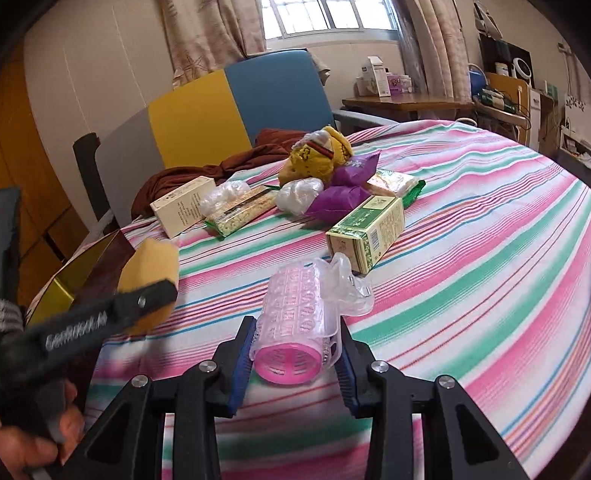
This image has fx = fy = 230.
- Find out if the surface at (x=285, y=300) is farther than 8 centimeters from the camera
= yep
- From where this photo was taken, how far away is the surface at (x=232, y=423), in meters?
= 0.093
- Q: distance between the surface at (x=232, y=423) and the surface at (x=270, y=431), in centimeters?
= 2.3
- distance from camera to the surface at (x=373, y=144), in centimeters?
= 40.5
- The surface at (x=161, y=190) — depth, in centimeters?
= 37.4
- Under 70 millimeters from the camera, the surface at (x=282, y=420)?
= nope
